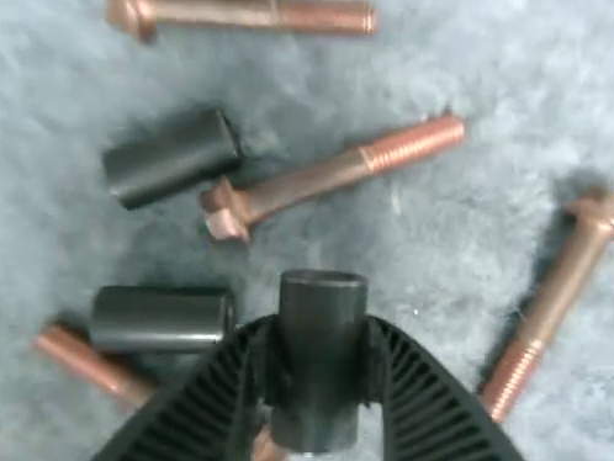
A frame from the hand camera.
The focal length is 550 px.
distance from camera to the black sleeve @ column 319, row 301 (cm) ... 11
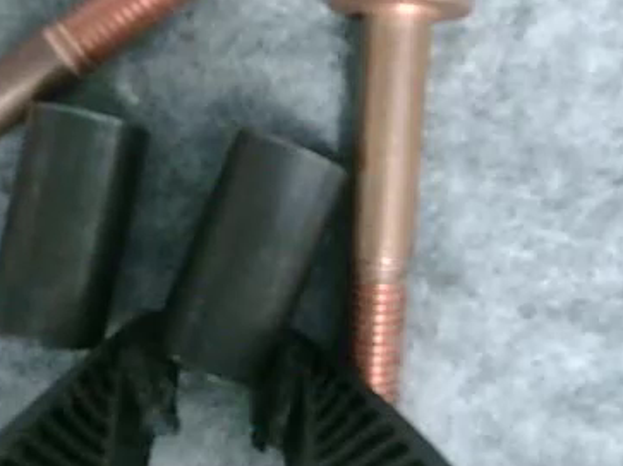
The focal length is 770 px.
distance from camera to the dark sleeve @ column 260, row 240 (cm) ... 10
